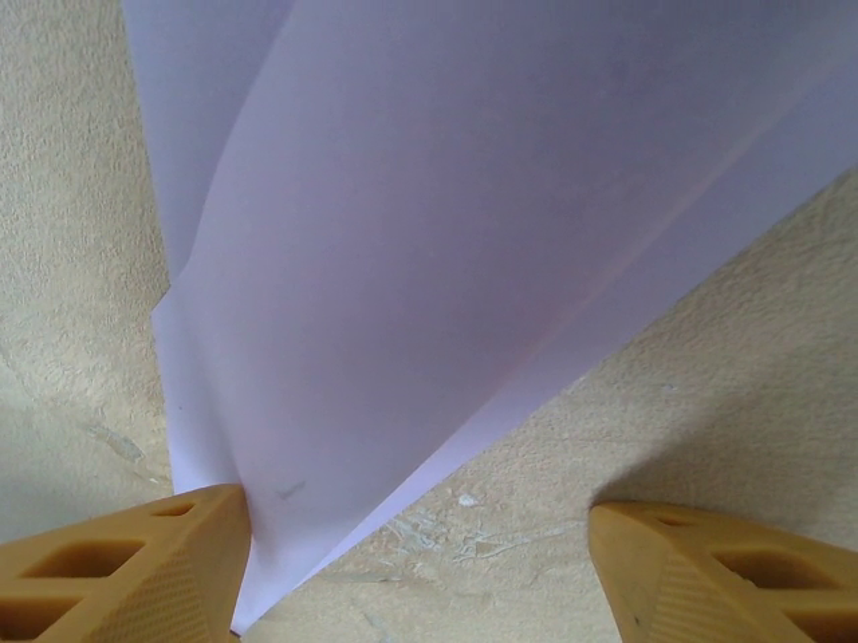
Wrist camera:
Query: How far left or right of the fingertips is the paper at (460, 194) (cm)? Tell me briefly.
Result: 0.3 cm to the right.
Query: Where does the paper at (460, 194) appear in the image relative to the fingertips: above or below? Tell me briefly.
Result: The paper at (460, 194) appears above the fingertips in the image.
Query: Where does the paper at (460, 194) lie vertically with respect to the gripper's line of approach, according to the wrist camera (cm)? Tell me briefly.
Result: Offset is 5.8 cm up.
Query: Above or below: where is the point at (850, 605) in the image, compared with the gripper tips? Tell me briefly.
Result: In the image, the point at (850, 605) is below the gripper tips.
